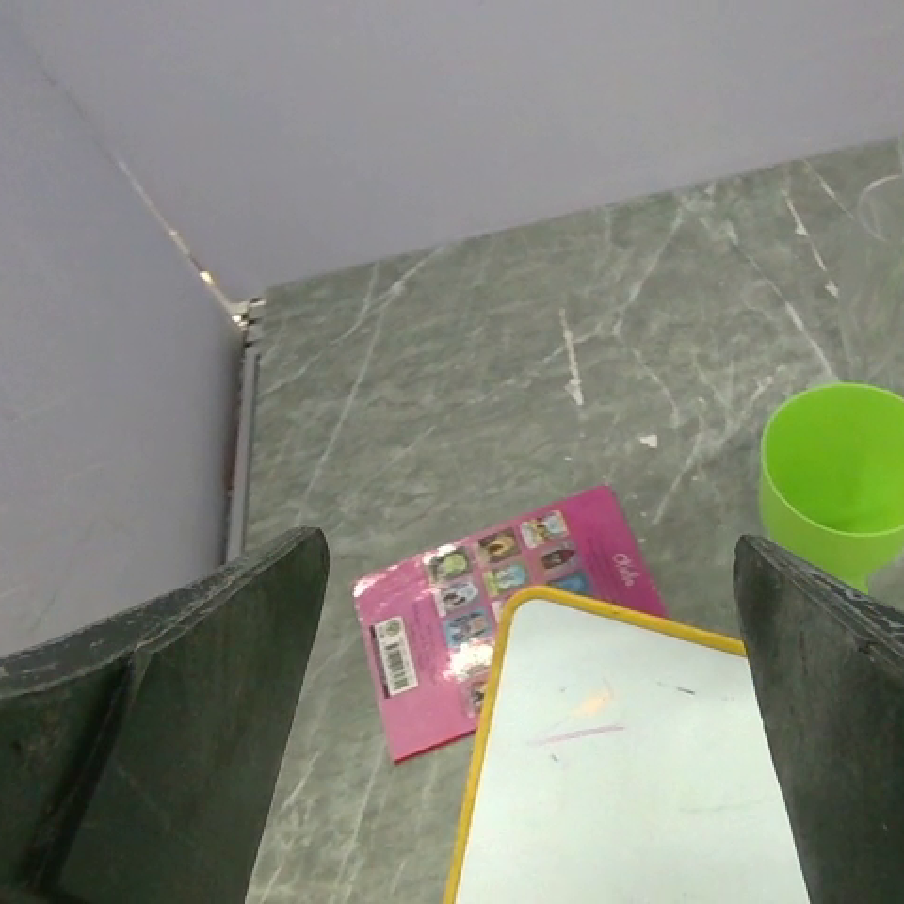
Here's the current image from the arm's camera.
In photo terms, if a rope tied to the whiteboard at <622, 780> is pulled rightwards, does the whiteboard at <622, 780> move toward the centre or away from the centre?
(A) away from the centre (B) toward the centre
A
If a cursor that belongs on the pink booklet at <430, 607> sat on the green cup at <857, 469> instead, which way would it be off, left or right?
(A) right (B) left
A
If someone meant to list the pink booklet at <430, 607> and the green cup at <857, 469> from left to right but mistakenly went right to left, which would they name first, the pink booklet at <430, 607> or the green cup at <857, 469>?
(A) the pink booklet (B) the green cup
B
